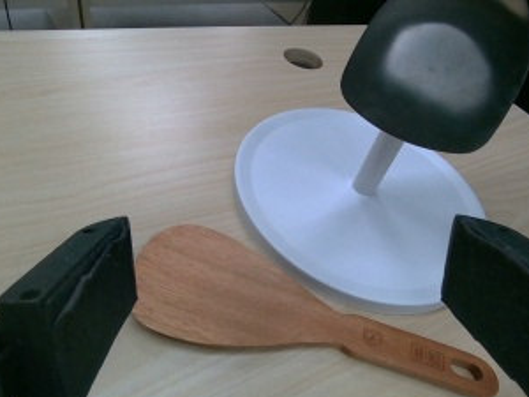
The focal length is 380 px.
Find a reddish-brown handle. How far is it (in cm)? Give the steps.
Position in the image: (385, 346)
Endpoints: (324, 325), (498, 384)
Apparent size = √((498 − 324)² + (384 − 325)²) = 184 px
True size ≈ 10.4 cm
Distance = focal length × true size ÷ apparent size = 380 × 10.4 ÷ 184 = 21.5 cm
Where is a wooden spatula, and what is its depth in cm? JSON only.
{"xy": [219, 299], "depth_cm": 21.8}
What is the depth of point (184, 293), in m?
0.216
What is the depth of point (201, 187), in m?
0.281
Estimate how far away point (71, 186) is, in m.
0.259
